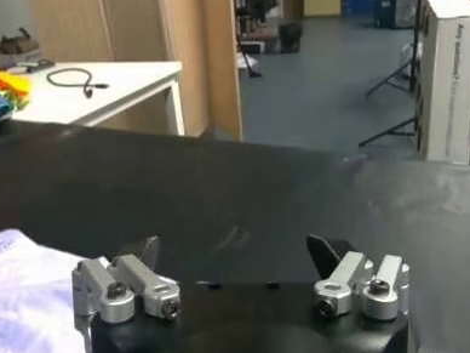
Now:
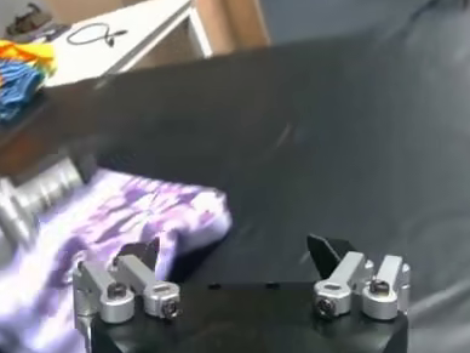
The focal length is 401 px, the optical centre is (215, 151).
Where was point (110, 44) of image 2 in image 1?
[88, 94]
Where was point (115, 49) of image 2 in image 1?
[91, 100]
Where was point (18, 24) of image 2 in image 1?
[4, 45]
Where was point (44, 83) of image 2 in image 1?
[10, 115]
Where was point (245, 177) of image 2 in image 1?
[182, 269]
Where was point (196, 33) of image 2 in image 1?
[174, 107]
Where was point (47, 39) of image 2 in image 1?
[28, 70]
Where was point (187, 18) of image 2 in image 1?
[168, 89]
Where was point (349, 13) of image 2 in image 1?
[318, 121]
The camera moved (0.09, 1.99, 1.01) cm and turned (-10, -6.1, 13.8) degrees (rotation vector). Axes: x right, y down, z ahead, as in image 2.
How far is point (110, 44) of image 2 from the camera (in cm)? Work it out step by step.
Same point in image 1: (88, 94)
Lens distortion: small
With the camera's turn undone = (88, 94) rotated by (10, 6.1, -13.8) degrees = (112, 51)
Parallax in y = 51 − 44 = 7 px, too small to triangulate
Depth ≈ 104.5 cm
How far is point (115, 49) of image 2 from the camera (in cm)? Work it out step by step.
Same point in image 1: (91, 100)
Lens distortion: small
With the camera's turn undone = (91, 100) rotated by (10, 6.1, -13.8) degrees = (116, 56)
Parallax in y = 56 − 49 = 7 px, too small to triangulate
Depth ≈ 102.9 cm
